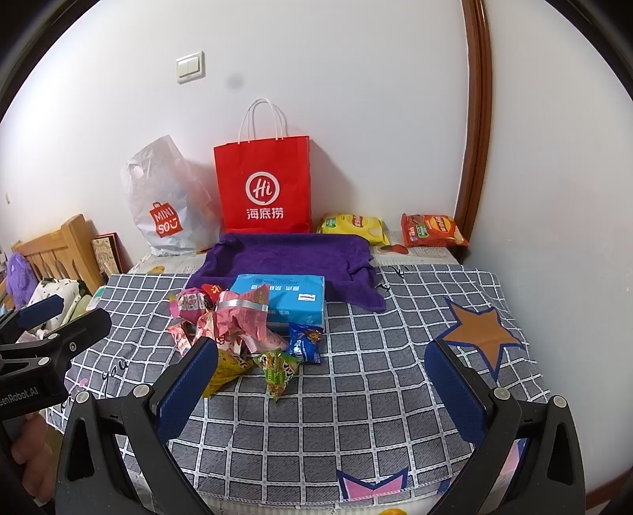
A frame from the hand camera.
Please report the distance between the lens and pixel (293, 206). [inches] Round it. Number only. 23
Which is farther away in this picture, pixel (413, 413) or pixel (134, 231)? pixel (134, 231)
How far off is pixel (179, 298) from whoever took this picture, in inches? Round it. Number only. 14
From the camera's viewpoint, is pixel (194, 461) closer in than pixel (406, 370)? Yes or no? Yes
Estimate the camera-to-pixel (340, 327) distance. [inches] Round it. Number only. 15
